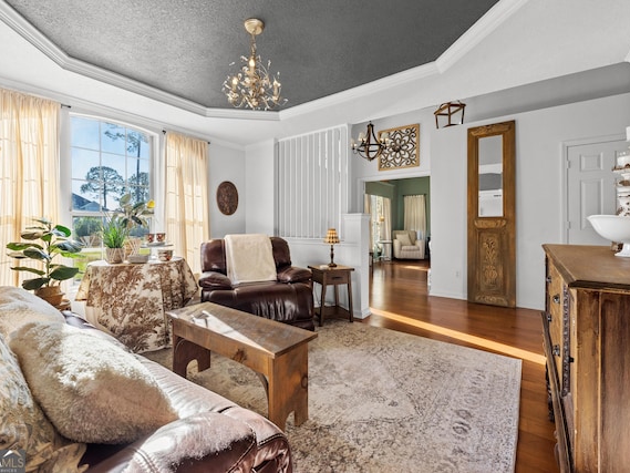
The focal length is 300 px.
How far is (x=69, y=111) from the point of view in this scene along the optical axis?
10.5 ft

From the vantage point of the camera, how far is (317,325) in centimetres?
357

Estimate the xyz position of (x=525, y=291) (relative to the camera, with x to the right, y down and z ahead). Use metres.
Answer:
(2.91, 0.77, 4.24)

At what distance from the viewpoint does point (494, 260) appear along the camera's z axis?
174 inches

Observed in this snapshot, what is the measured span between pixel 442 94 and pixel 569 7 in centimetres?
128

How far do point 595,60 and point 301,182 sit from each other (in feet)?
11.2

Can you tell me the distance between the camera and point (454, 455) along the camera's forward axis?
1.51 metres

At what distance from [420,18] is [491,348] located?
9.32 feet

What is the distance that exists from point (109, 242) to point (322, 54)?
2.62m

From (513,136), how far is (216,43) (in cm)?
401

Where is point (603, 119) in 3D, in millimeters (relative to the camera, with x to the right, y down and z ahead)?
(3508, -1426, 3737)

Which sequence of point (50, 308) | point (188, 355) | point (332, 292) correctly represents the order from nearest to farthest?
1. point (50, 308)
2. point (188, 355)
3. point (332, 292)

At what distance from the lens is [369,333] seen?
10.5ft

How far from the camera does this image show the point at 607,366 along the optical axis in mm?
751

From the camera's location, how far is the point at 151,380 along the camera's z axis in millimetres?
802

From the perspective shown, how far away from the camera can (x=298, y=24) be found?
225cm

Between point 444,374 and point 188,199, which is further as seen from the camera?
point 188,199

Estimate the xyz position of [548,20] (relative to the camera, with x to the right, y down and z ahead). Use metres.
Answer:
(1.63, -1.51, 2.14)

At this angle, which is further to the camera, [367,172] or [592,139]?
[367,172]

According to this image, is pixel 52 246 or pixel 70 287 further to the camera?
pixel 70 287

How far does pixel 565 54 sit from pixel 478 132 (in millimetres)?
1949

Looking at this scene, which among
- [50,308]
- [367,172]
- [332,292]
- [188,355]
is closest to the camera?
[50,308]

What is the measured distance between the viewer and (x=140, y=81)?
3.07 meters
